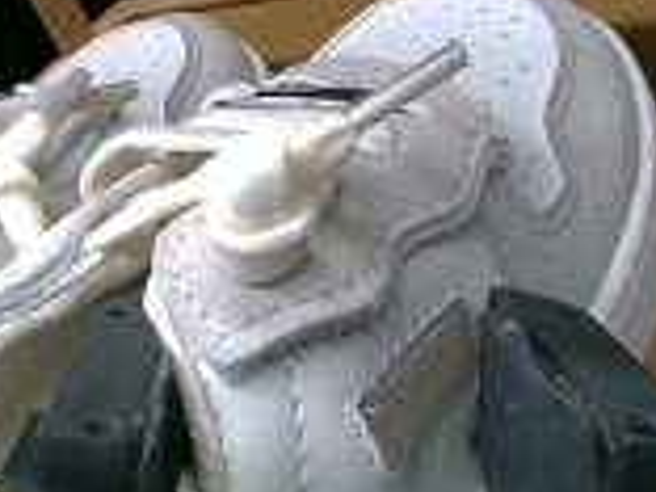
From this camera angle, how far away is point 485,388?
0.097 m

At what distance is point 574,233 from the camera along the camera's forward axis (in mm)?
128

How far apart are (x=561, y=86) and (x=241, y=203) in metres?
0.074

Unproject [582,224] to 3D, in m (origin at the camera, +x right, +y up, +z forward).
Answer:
(0.035, 0.003, 0.130)

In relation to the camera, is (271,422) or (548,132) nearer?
(271,422)

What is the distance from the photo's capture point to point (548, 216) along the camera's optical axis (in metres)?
0.128

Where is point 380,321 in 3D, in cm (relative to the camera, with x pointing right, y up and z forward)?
(0.5, -0.8, 9.6)

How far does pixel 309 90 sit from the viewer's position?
5.30 inches

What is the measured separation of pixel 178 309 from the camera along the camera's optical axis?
0.298 feet

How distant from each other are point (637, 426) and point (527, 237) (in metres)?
0.053

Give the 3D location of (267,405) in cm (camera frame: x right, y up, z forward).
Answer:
(-0.6, -1.5, 8.6)

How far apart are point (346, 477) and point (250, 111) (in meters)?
0.058

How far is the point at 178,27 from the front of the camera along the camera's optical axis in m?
0.197

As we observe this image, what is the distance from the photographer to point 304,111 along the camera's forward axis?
12.0 cm

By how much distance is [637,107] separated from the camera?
15.3 centimetres

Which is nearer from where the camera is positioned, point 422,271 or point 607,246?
point 422,271

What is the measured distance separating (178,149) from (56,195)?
28 mm

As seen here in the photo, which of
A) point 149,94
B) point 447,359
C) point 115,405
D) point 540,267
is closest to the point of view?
point 115,405

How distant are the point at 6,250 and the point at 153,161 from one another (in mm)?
25

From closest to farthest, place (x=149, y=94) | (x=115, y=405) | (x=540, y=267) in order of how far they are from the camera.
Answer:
1. (x=115, y=405)
2. (x=540, y=267)
3. (x=149, y=94)

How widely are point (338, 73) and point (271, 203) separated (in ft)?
0.199

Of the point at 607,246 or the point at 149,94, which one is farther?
the point at 149,94

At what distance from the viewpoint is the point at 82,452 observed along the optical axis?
0.230 ft
